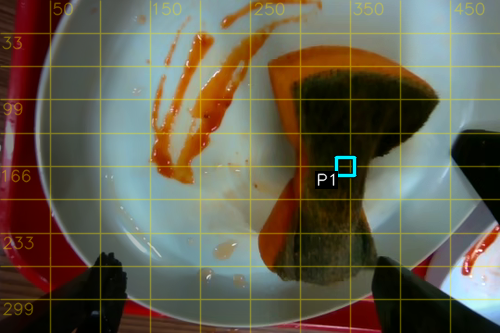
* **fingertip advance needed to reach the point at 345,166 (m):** 0.024
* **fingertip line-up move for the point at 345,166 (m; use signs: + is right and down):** (0.035, -0.026)
